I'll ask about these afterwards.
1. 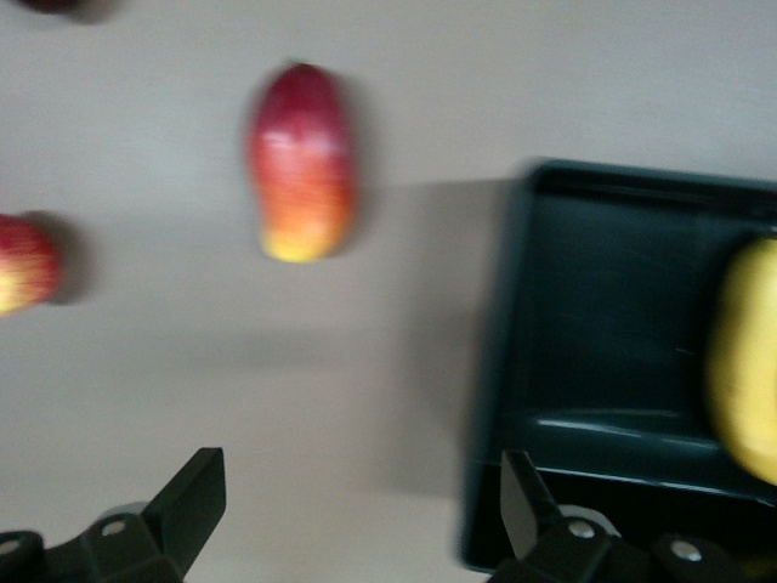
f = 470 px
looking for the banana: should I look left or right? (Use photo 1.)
Right
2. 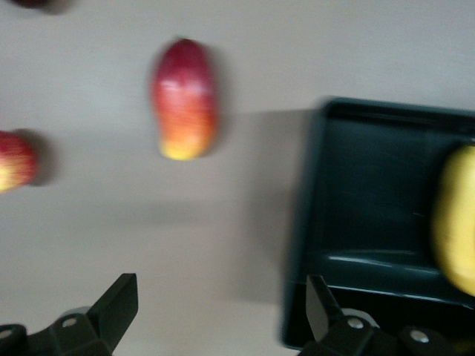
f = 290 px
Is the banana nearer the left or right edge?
Right
